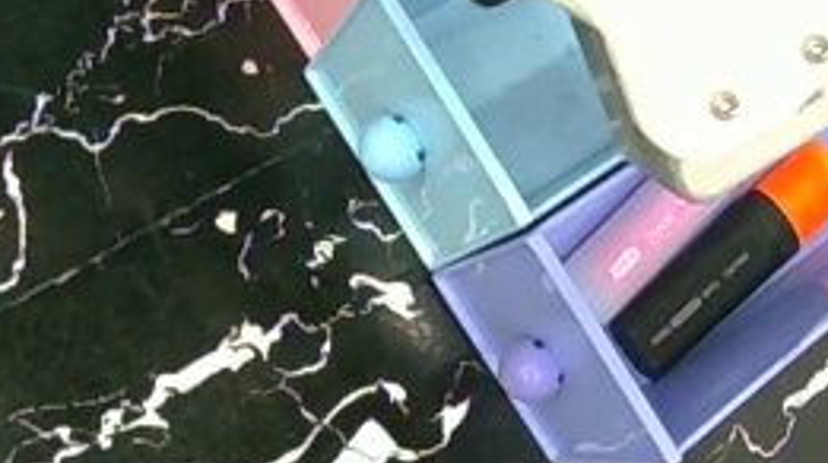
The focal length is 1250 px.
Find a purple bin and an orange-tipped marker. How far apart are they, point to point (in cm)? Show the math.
Purple bin: at (750, 344), depth ~ 41.2 cm
Orange-tipped marker: at (721, 267), depth ~ 41.9 cm
Gap across the image ~ 2.7 cm
Depth gap = 41.9 - 41.2 = 0.7 cm
Straight-line distance = sqrt(gap across the image**2 + depth gap**2) = sqrt(2.7**2 + 0.7**2) = 2.8 cm
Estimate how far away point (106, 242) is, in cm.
35.5
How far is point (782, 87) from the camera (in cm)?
21.6
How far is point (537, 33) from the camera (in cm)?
41.4
